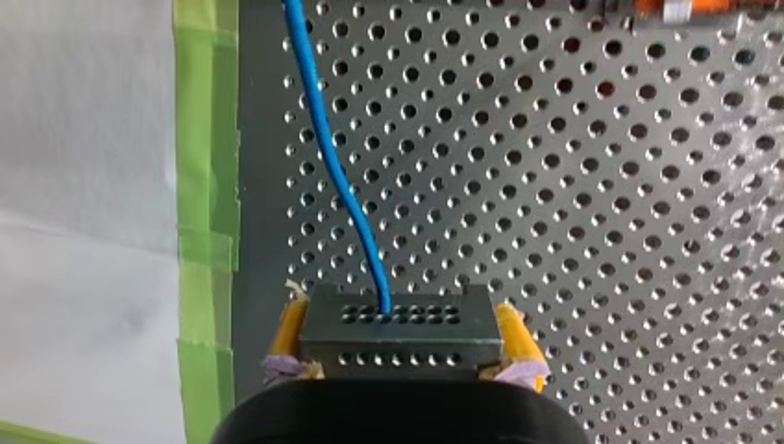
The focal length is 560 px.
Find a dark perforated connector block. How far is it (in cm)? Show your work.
Location: (437, 339)
Edges: (302, 331), (498, 333)
Apparent size = √((498 − 302)² + (333 − 331)²) = 196 px
Actual size ≈ 4.3 cm
Depth = focal length × actual size ÷ apparent size = 560 × 4.3 ÷ 196 = 12.3 cm
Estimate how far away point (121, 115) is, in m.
0.355
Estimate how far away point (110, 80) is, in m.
0.348
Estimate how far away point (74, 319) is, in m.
0.430
